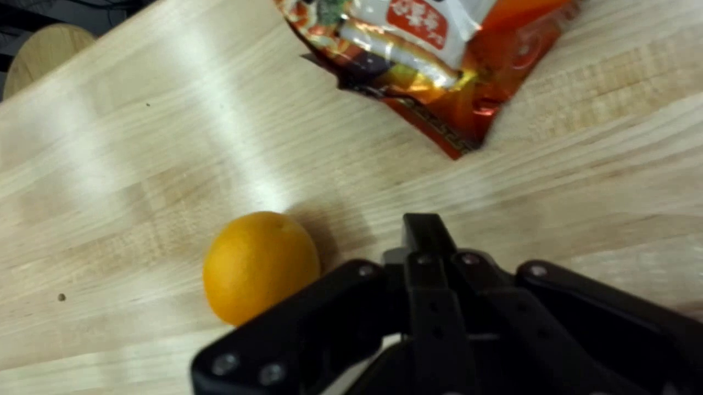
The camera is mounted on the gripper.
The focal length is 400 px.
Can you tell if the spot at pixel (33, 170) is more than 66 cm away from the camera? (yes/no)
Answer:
no
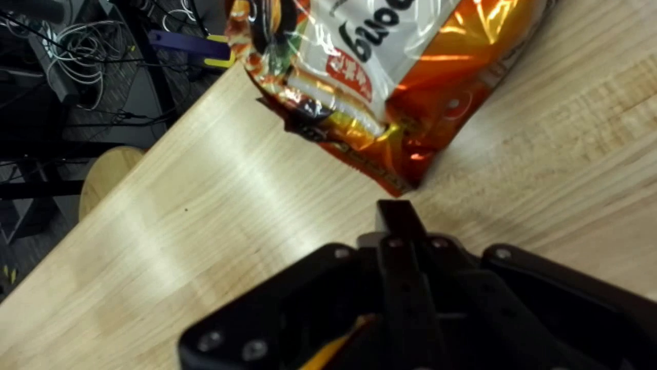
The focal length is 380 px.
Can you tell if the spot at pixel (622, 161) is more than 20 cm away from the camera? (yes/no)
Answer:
no
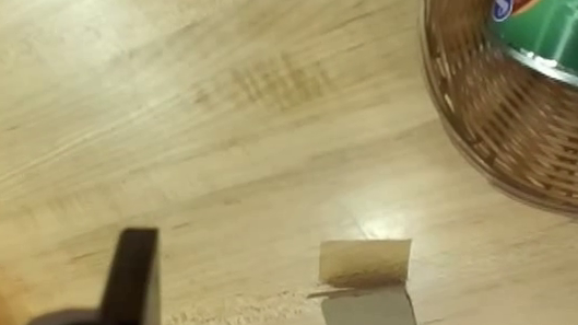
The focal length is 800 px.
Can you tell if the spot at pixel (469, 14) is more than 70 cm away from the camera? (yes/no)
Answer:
no
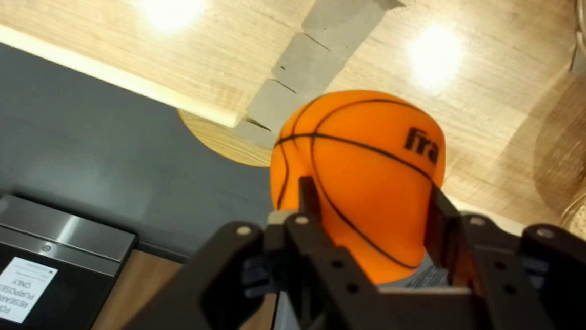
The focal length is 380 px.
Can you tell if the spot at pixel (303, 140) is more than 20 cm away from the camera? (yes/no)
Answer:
no
